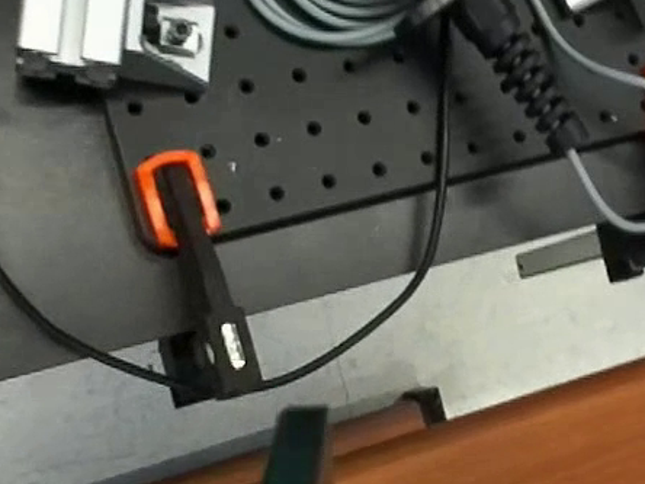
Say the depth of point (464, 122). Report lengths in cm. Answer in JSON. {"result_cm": 50.7}
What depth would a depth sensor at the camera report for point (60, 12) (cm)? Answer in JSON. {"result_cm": 42.7}
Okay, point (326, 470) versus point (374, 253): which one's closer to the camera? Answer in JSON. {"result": "point (326, 470)"}
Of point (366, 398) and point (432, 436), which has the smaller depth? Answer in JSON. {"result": "point (432, 436)"}
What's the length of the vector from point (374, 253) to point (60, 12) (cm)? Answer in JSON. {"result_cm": 17.0}
